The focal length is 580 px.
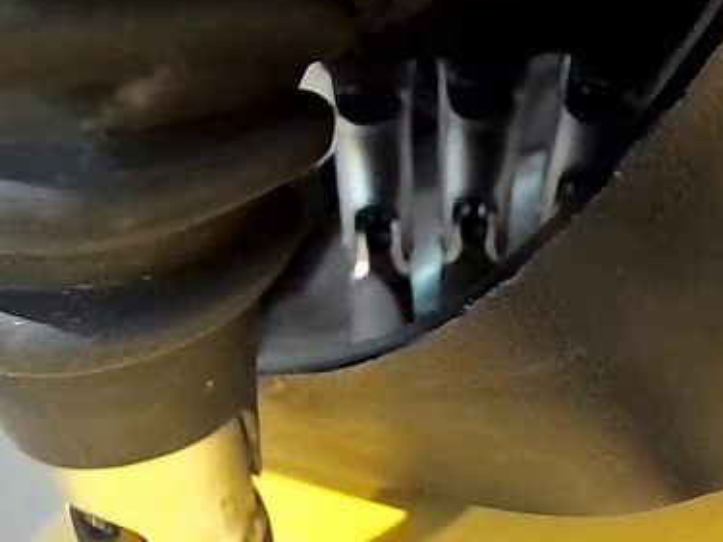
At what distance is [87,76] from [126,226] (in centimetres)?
1.1

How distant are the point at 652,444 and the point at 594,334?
1.06 inches

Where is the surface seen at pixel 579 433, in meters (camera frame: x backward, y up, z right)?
(-0.081, -0.023, 0.031)

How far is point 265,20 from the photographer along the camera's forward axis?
4.3cm

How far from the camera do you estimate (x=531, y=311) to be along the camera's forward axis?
0.220 feet

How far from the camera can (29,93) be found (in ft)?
0.13

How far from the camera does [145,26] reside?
38 millimetres

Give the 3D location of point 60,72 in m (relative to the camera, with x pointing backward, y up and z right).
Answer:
(-0.039, 0.013, -0.019)

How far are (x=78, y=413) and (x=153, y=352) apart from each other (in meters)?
0.01

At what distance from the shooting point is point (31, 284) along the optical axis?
51mm

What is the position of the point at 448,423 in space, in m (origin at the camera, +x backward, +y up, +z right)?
(-0.083, -0.022, 0.013)

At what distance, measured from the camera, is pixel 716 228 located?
0.216 feet

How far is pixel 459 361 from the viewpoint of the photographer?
72mm

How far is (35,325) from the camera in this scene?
0.05m

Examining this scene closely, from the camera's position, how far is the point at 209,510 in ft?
0.22
